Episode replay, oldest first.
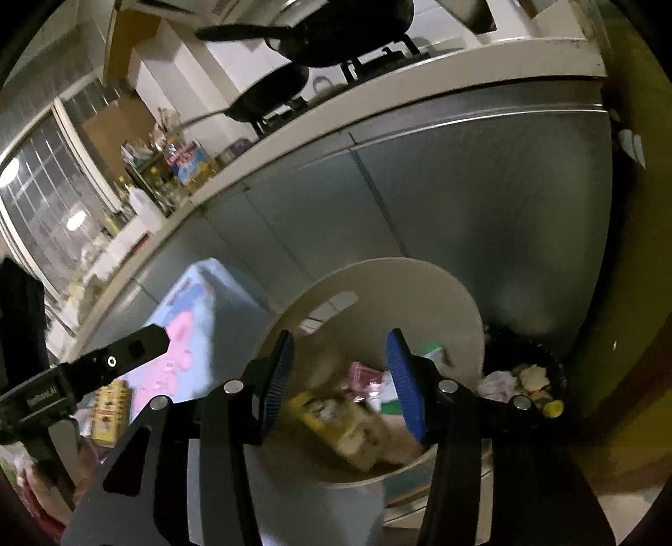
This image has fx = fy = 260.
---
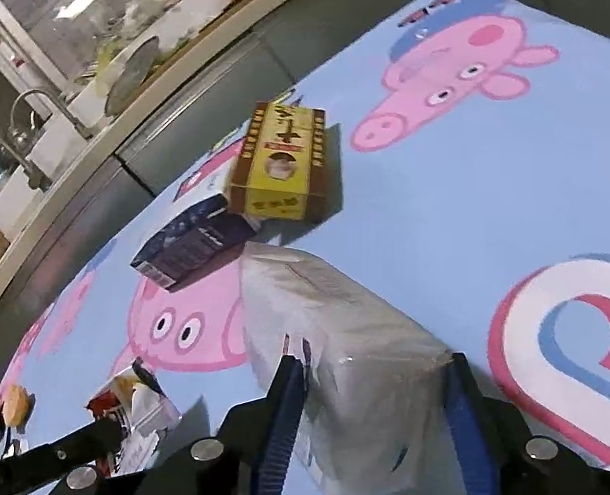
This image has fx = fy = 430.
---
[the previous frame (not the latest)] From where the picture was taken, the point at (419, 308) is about 0.25m away.
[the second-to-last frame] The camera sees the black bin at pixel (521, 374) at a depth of 0.44m.
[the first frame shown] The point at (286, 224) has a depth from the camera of 0.63m.
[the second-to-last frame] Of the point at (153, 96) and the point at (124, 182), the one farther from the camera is the point at (124, 182).
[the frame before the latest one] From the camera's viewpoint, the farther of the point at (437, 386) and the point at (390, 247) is the point at (390, 247).
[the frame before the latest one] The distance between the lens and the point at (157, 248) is 0.77m.
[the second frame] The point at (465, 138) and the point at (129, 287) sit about 0.38m from each other.
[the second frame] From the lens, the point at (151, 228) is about 0.34m away.
